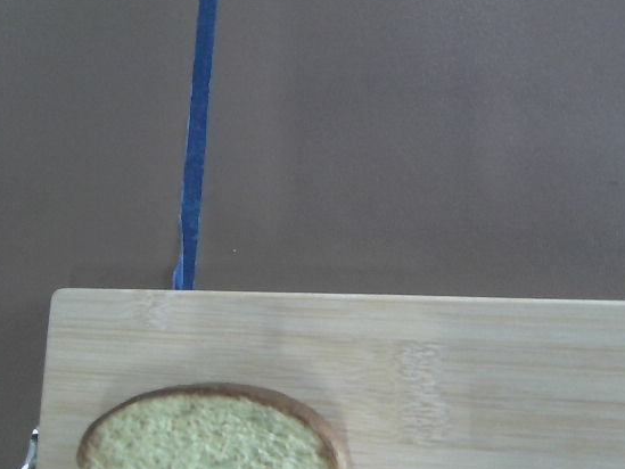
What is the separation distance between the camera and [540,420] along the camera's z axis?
194 mm

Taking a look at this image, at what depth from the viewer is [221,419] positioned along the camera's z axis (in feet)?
0.632

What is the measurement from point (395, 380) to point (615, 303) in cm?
8.8

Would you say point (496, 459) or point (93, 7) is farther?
point (93, 7)

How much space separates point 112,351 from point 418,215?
0.471ft

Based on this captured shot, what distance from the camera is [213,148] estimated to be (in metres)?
0.252

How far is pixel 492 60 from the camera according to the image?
0.227 metres

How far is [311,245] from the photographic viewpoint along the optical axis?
23.4cm

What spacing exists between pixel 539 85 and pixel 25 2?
0.876 ft

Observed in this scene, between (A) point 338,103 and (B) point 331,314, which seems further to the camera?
(A) point 338,103

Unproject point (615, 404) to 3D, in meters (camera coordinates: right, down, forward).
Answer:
(0.113, 0.063, 0.191)

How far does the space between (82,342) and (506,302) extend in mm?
179

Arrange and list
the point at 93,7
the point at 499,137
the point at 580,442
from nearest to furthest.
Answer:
1. the point at 580,442
2. the point at 499,137
3. the point at 93,7

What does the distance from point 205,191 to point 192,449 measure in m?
0.113

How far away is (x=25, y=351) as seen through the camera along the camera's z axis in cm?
25.8

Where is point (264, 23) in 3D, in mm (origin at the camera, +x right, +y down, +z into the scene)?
(-23, -102, 254)

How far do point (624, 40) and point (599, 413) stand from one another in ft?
0.500

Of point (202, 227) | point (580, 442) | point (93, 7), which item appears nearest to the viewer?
point (580, 442)

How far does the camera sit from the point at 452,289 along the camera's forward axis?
218mm

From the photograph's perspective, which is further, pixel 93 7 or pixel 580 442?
pixel 93 7

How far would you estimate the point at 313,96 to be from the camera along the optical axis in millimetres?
244

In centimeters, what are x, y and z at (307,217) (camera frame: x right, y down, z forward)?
(-0.2, -0.7, 23.6)

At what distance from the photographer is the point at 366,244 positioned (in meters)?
0.229
